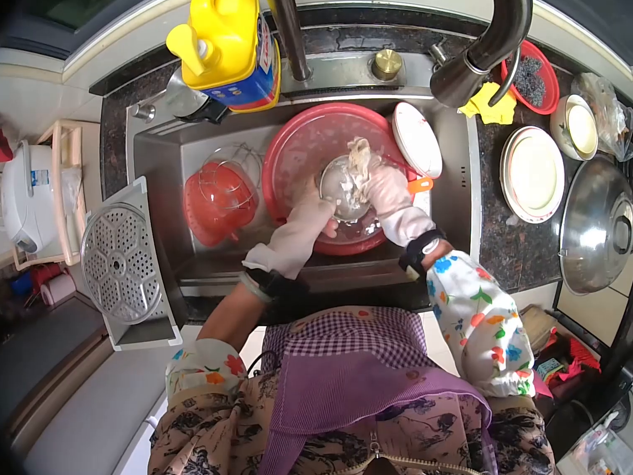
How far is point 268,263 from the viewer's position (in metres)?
0.350

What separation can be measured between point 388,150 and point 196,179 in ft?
1.576

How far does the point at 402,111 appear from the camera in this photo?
506 millimetres

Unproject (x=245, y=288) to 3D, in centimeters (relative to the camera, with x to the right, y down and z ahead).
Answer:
(-10.2, 7.2, 35.2)

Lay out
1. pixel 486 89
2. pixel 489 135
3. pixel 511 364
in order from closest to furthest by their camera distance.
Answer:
pixel 511 364 → pixel 486 89 → pixel 489 135

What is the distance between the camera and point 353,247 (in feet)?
1.817

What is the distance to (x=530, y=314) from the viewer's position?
3.652 ft

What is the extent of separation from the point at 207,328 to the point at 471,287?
371 mm

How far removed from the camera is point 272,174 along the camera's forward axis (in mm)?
543

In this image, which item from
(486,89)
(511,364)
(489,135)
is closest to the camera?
(511,364)

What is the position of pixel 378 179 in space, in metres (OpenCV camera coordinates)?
(0.099, -0.095, 0.403)

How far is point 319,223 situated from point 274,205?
18.7 centimetres

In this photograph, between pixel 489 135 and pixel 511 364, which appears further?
pixel 489 135

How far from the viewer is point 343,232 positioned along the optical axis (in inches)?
21.89

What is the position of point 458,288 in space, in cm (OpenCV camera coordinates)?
(18.4, 6.8, 29.4)

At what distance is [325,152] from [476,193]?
324 millimetres

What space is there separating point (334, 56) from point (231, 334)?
1.613ft

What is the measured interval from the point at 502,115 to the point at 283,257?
0.484 metres

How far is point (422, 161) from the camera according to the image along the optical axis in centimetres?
52.6

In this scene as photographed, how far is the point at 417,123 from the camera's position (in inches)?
20.70

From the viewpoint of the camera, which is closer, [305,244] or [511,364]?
[511,364]

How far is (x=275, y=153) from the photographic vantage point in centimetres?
52.3
